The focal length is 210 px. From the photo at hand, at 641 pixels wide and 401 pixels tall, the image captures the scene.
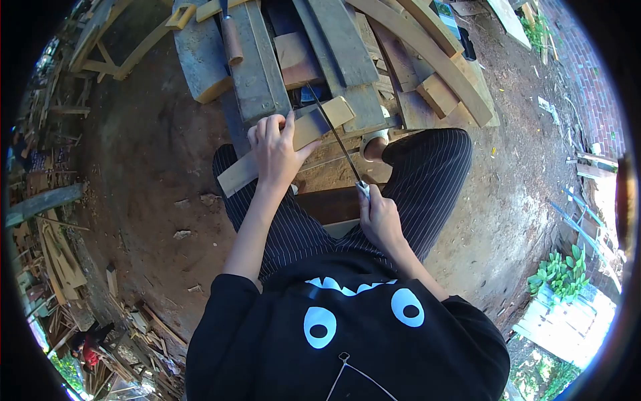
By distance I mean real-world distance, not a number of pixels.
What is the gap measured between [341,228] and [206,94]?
464mm

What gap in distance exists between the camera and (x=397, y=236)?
0.328m

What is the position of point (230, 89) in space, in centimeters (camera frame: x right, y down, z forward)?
(-19.3, -25.2, 36.7)

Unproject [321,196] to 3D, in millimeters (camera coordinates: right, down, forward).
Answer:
(10, -25, 604)

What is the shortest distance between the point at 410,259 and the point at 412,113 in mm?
294

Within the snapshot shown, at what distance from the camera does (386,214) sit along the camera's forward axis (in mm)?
323

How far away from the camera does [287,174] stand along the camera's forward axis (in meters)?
0.327

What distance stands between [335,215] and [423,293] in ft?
1.210

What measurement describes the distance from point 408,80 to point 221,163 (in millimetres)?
470

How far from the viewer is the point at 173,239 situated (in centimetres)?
113.4

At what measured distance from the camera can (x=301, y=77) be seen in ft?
1.105

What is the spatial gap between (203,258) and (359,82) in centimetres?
136.4

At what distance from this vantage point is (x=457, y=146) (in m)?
0.357

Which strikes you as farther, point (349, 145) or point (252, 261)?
point (349, 145)

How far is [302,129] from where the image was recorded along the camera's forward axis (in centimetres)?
33.7

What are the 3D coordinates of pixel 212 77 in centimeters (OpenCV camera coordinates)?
(-22.1, -26.7, 32.5)

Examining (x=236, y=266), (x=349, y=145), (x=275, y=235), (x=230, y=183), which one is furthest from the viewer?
(x=349, y=145)

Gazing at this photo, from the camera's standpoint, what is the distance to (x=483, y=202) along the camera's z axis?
1046 mm

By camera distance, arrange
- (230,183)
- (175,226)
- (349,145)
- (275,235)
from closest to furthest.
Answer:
(230,183) < (275,235) < (349,145) < (175,226)

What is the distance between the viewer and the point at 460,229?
1.089 meters

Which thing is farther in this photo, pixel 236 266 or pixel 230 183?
pixel 230 183

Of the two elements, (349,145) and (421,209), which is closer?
(421,209)

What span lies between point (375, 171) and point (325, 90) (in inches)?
27.54
